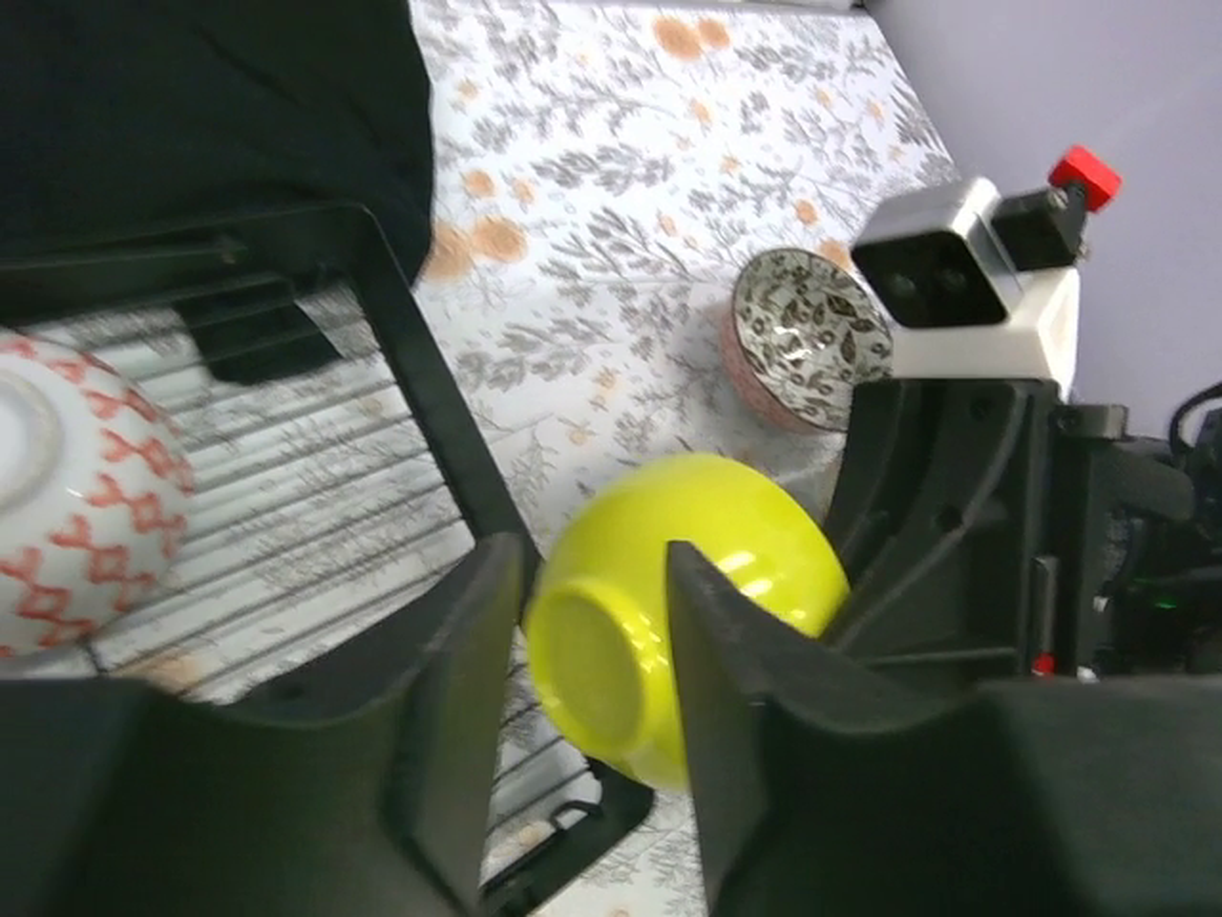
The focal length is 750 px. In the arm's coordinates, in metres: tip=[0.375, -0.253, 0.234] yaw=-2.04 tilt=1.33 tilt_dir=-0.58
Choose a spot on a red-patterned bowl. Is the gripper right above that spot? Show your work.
Red-patterned bowl: pixel (77, 497)
Where the gripper would land: (382, 687)
Error right in the image ~ -0.116 m
Error up in the image ~ 0.041 m
Image right, in the arm's axes = (cos(yaw), sin(yaw)) = (cos(-2.04), sin(-2.04)) = (-0.452, -0.892)
Image up, in the arm's axes = (-sin(yaw), cos(yaw)) = (0.892, -0.452)
Move = error right * image right + error up * image up = -0.116 * (-0.452, -0.892) + 0.041 * (0.892, -0.452) = (0.089, 0.085) m
Goal = tip + move = (0.375, -0.253) + (0.089, 0.085) = (0.464, -0.168) m
Length of the move = sqrt(0.089**2 + 0.085**2) = 0.123 m
Lined up (within 0.02 m)? 0.123 >= 0.02, so no
